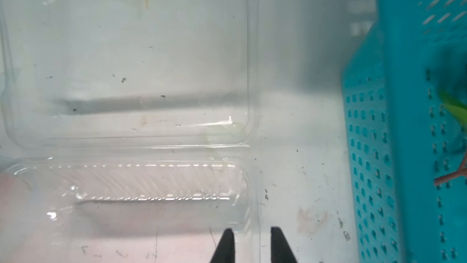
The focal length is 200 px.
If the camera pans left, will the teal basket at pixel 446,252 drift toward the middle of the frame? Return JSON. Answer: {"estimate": "no"}
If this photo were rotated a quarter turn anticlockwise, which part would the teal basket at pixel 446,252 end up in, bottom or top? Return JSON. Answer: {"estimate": "top"}
